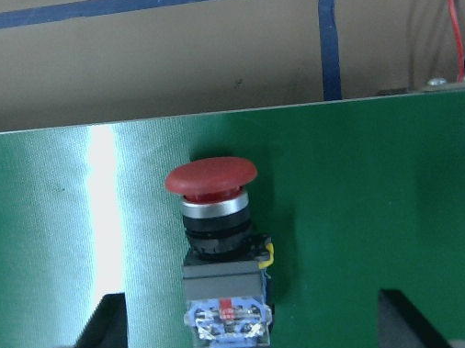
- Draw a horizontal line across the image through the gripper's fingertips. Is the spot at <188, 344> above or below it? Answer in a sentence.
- In the image, the spot at <188, 344> is below the gripper's fingertips.
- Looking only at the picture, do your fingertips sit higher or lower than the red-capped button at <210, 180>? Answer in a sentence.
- In the picture, the fingertips appear lower than the red-capped button at <210, 180>.
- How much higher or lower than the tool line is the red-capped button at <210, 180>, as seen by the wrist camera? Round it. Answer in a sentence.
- Aligning the fingers with the red-capped button at <210, 180>, as seen in the wrist camera, takes a vertical move of 0.04 m up.
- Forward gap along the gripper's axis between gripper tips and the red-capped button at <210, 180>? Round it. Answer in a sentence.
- Along the tool axis, the red-capped button at <210, 180> sits beyond the tool tip by 0.02 m.
